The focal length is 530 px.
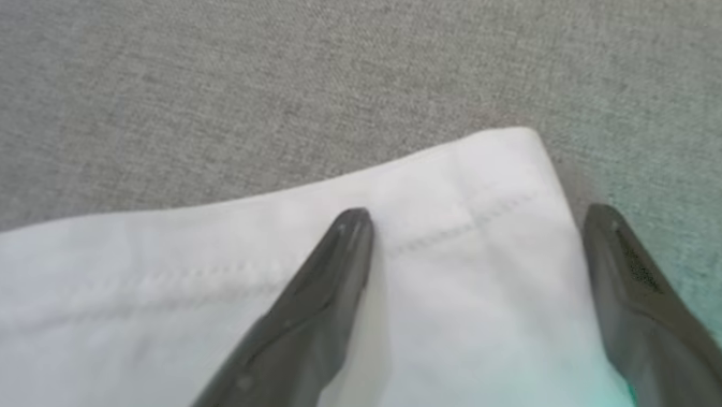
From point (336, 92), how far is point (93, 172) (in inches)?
2.02

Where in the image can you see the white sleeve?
(104,310)

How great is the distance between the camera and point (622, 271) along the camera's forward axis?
0.080m

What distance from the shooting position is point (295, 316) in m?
0.083

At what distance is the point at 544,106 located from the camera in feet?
0.329

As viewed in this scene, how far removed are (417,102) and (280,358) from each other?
56 millimetres

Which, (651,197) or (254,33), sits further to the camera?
(254,33)

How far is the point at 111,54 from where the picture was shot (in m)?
0.127

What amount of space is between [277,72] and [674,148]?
0.082m

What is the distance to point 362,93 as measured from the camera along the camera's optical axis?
0.110 meters

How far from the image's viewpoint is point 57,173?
0.121m

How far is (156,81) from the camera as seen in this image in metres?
0.121

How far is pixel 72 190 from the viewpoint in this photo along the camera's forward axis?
118 millimetres

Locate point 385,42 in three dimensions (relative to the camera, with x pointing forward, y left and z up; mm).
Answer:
(113, -5, 35)

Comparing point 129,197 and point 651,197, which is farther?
point 129,197

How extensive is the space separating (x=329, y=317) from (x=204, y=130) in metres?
0.052

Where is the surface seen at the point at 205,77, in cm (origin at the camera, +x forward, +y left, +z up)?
(11.9, 3.2, 2.7)
